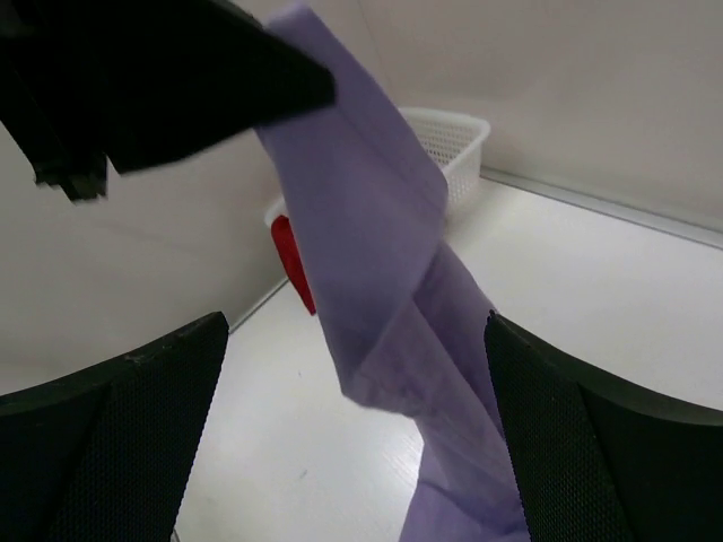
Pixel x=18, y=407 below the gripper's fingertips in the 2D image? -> Yes.
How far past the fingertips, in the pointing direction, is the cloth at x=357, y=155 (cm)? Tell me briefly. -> 7.2 centimetres in the pointing direction.
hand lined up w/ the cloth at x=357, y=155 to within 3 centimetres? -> yes
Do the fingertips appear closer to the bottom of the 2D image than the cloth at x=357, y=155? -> Yes.
